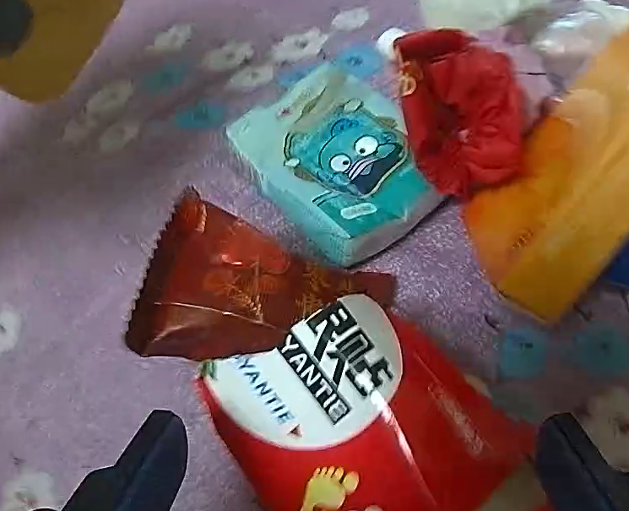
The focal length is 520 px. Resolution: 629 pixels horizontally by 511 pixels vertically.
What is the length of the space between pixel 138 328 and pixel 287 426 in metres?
0.04

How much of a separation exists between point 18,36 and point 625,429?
215mm

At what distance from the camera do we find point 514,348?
0.15 m

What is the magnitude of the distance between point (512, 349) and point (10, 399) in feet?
0.59

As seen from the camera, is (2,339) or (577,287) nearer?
(577,287)

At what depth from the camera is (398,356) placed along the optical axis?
0.396 ft

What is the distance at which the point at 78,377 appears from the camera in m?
0.17

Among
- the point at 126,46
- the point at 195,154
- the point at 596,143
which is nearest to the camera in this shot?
the point at 596,143

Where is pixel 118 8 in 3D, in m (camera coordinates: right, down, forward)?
(-0.076, -0.094, 0.171)

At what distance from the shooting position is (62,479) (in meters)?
0.15

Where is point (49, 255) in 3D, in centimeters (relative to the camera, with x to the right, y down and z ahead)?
(-11.2, -0.1, 19.9)

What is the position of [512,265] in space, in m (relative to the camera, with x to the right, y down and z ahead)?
(0.051, 0.002, 0.127)

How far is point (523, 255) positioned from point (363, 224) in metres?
0.06

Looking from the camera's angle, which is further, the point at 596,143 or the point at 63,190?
the point at 63,190

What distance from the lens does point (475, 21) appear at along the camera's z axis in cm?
18.7

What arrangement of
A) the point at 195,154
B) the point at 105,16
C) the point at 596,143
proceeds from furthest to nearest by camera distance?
1. the point at 195,154
2. the point at 105,16
3. the point at 596,143

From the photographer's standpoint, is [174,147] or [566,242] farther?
[174,147]

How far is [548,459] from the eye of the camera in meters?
0.09

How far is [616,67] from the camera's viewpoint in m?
0.12

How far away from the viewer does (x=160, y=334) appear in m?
0.13

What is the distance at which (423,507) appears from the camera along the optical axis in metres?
0.10

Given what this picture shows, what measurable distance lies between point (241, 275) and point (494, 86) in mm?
85

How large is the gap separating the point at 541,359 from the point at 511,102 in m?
0.08
